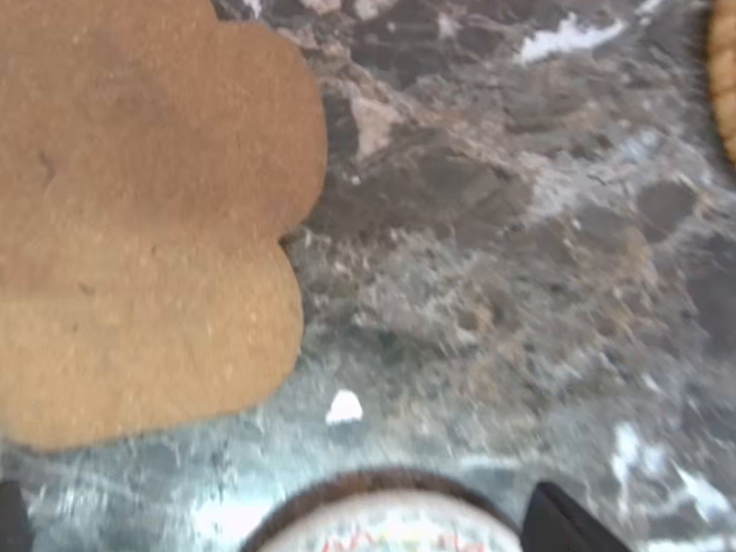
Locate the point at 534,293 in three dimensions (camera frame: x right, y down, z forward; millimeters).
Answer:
(44, 4, 156)

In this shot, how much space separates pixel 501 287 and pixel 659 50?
0.236 ft

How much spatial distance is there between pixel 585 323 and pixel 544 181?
4.0cm

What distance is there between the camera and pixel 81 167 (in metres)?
0.115

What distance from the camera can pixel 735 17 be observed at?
147 mm

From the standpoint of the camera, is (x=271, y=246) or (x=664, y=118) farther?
(x=664, y=118)

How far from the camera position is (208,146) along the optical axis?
0.121 m

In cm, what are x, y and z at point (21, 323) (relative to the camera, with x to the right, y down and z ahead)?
(-8.9, 1.2, 12.0)

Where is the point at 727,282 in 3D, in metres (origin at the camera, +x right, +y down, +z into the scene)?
(0.099, 0.000, 0.169)

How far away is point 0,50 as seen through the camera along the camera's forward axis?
10.5 cm

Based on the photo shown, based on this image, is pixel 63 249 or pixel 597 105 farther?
pixel 597 105

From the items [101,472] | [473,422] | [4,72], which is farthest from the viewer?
[473,422]

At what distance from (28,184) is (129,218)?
0.026 metres

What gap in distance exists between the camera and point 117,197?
0.119m

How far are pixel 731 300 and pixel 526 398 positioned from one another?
6.4 cm

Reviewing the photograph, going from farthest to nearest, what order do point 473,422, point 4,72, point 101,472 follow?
1. point 473,422
2. point 101,472
3. point 4,72

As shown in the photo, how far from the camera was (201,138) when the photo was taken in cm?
12.0

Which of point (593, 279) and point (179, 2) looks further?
point (593, 279)

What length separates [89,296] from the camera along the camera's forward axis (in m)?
0.122

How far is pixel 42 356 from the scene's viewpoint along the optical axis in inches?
4.84

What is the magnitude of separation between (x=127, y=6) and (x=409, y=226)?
8.9cm

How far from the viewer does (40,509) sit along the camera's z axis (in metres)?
0.139

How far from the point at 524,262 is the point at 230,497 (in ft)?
0.340
